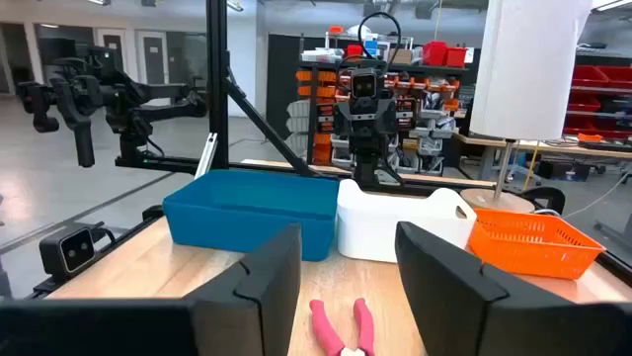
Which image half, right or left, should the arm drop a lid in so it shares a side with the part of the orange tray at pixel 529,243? right
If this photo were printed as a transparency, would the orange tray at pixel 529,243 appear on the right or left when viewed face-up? right
